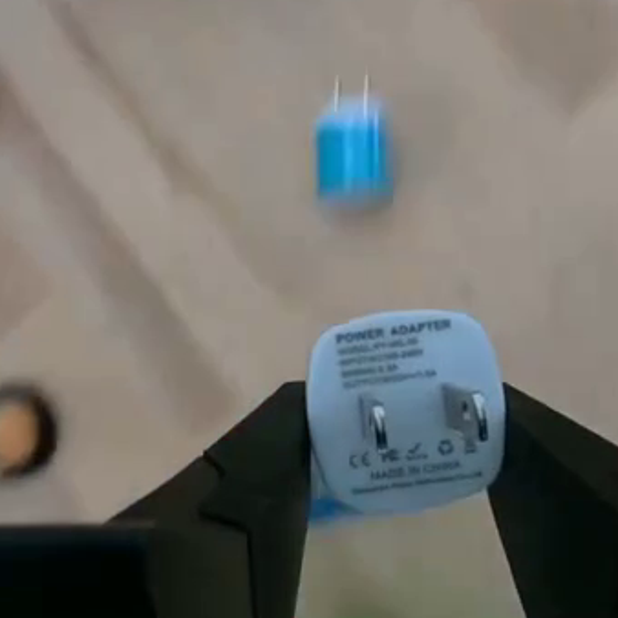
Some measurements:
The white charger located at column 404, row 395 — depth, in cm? 9.0 centimeters
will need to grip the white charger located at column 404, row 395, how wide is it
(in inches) 1.2 inches
